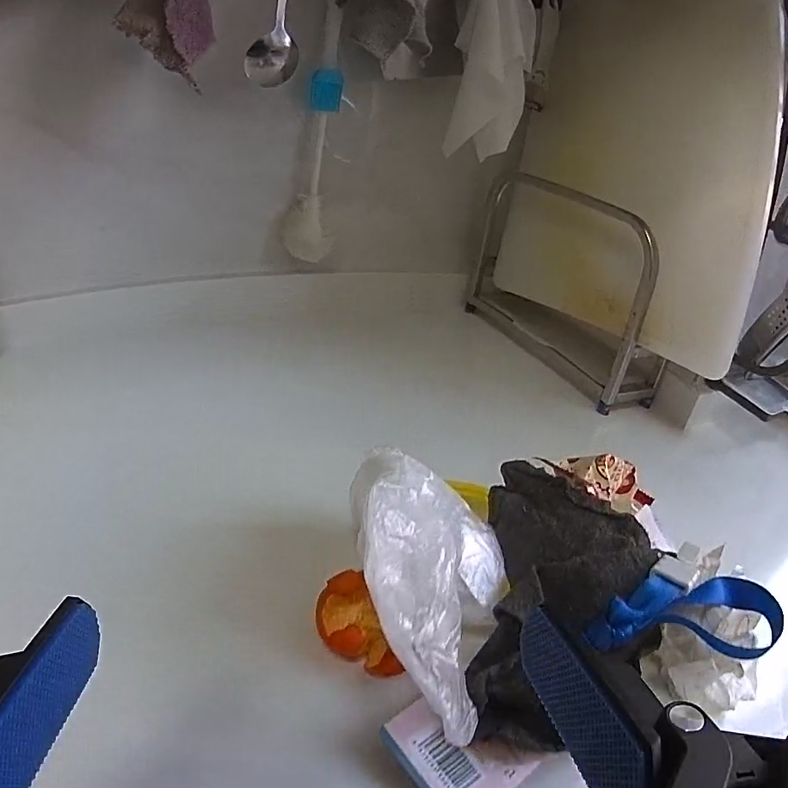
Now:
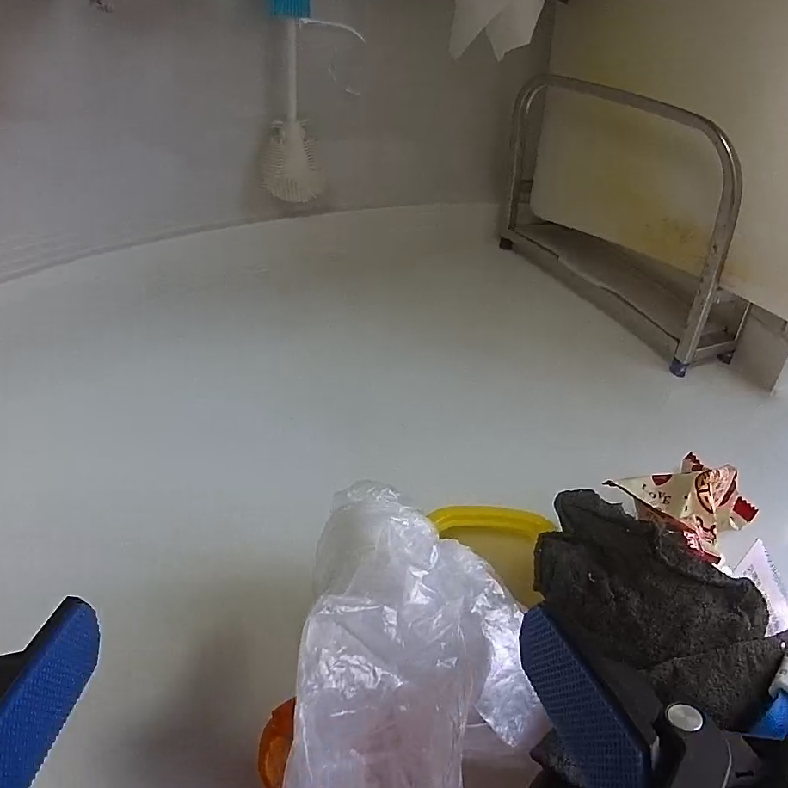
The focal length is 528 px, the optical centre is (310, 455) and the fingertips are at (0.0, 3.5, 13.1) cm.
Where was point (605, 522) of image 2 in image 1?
[533, 478]
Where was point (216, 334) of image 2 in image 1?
[242, 360]
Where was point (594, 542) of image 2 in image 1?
[527, 491]
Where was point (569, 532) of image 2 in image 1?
[510, 486]
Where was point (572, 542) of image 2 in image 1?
[512, 491]
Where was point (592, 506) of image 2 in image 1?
[525, 469]
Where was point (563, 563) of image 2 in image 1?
[506, 502]
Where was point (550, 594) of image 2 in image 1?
[499, 519]
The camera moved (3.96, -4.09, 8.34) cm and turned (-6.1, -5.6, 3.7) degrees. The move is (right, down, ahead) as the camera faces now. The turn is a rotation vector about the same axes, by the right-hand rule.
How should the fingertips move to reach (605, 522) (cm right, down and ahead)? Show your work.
In image 1: (533, 478)
Lens distortion: noticeable, but triangulation still works here
Corrected for the turn = (533, 478) rotated by (6.1, 5.6, -3.7) degrees = (597, 405)
Parallax in y = 405 − 522 = -117 px
Pixels from centre = 405 − 455 = -50 px
Depth = (focal length × move down − pixels from centre × move ahead) ÷ parallax = (528 × (-4.09) − (-50) × 8.34) ÷ (-117) = (-2159.52 − (-417)) ÷ (-117) = -1742.52 ÷ (-117) = 14.9 cm
Right of the camera ≈ 9.4 cm
Down from the camera ≈ 2.2 cm
Offset = (right, down, depth) − fingertips = (9.4, 2.2, 14.9) − (0.0, 3.5, 13.1) = (9.4, -1.3, 1.8) cm
Is that point where the fingertips would close? no
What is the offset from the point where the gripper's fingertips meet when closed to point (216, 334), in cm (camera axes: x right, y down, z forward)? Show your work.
In image 1: (242, 360)
Lens distortion: small
Corrected for the turn = (242, 360) rotated by (6.1, 5.6, -3.7) degrees = (285, 305)
Parallax in x = 285 − 216 = 69 px
Pixels from centre = 285 − 310 = -25 px
Depth = (focal length × move right − pixels from centre × move ahead) ÷ parallax = (528 × 3.96 − (-25) × 8.34) ÷ 69 = (2090.88 − (-208.5)) ÷ 69 = 2299.38 ÷ 69 = 33.3 cm
Right of the camera ≈ -6.1 cm
Down from the camera ≈ -7.9 cm
Offset = (right, down, depth) − fingertips = (-6.1, -7.9, 33.3) − (0.0, 3.5, 13.1) = (-6.1, -11.4, 20.2) cm
Is that point where the fingertips would close? no
